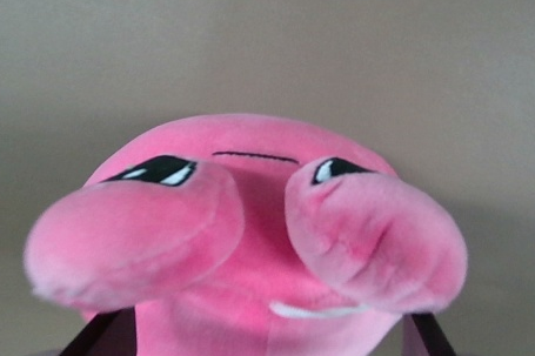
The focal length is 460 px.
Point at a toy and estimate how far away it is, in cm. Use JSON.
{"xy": [268, 247], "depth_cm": 20.1}
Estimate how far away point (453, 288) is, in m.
0.144
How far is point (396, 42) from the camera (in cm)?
29.5
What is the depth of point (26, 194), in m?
0.304
